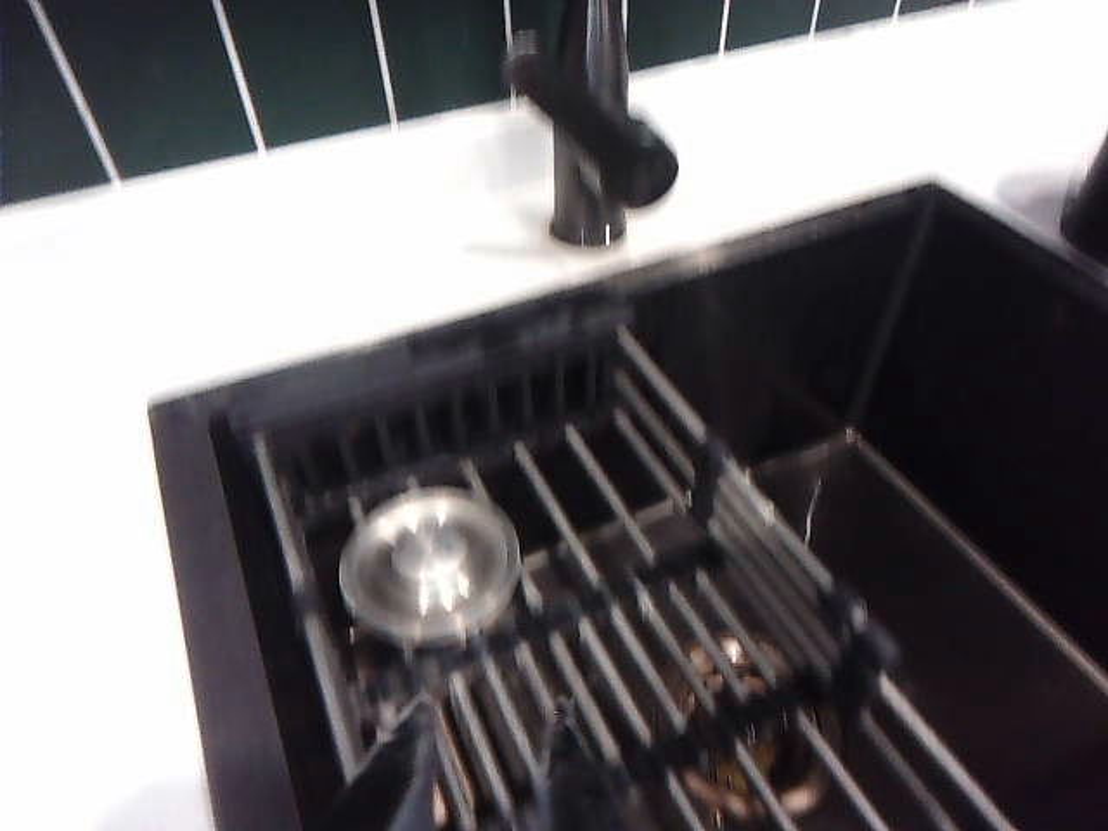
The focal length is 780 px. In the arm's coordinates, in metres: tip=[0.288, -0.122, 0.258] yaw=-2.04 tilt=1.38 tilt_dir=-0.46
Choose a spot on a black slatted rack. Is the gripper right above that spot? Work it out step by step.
Black slatted rack: pixel (658, 573)
Spot straight below the gripper: below the image
Offset right in the image ≈ 0.037 m
Offset up in the image ≈ 0.201 m
Image right, in the arm's axes = (cos(yaw), sin(yaw)) = (cos(-2.04), sin(-2.04)) = (-0.452, -0.892)
Image up, in the arm's axes = (-sin(yaw), cos(yaw)) = (0.892, -0.452)
Move = offset right × image right + offset up × image up = 0.037 × (-0.452, -0.892) + 0.201 × (0.892, -0.452) = (0.163, -0.124) m
Goal = tip + move = (0.288, -0.122) + (0.163, -0.124) = (0.451, -0.246) m
Distance to move = √(0.163² + (-0.124)²) = 0.205 m
Lined up (within 0.02 m)? 0.205 ≥ 0.02, so no
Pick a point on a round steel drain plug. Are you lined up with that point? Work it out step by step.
Round steel drain plug: pixel (428, 561)
Spot straight below the gripper: below the image
Offset right in the image ≈ -0.073 m
Offset up in the image ≈ 0.195 m
Image right, in the arm's axes = (cos(yaw), sin(yaw)) = (cos(-2.04), sin(-2.04)) = (-0.452, -0.892)
Image up, in the arm's axes = (-sin(yaw), cos(yaw)) = (0.892, -0.452)
Move = offset right × image right + offset up × image up = -0.073 × (-0.452, -0.892) + 0.195 × (0.892, -0.452) = (0.207, -0.023) m
Goal = tip + move = (0.288, -0.122) + (0.207, -0.023) = (0.495, -0.145) m
Distance to move = √(0.207² + (-0.023)²) = 0.208 m
Lined up (within 0.02 m)? 0.208 ≥ 0.02, so no
